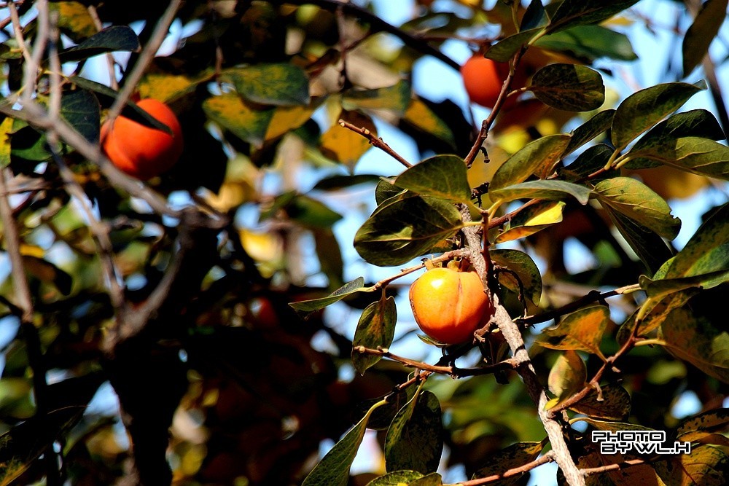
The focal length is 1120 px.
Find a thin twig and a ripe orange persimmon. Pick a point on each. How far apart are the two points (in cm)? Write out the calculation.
Thin twig: pixel (375, 141), depth ≈ 87.8 cm
Ripe orange persimmon: pixel (449, 304), depth ≈ 85.5 cm
Gap across the image ≈ 13.8 cm
Depth gap = 87.8 - 85.5 = 2.3 cm
Total distance = √(gap across the image² + depth gap²) = √(13.8² + 2.3²) = 14.0 cm
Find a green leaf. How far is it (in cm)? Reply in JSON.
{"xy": [405, 229], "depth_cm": 82.9}
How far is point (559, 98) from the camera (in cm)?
93.1
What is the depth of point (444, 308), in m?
0.856
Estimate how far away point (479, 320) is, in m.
0.872
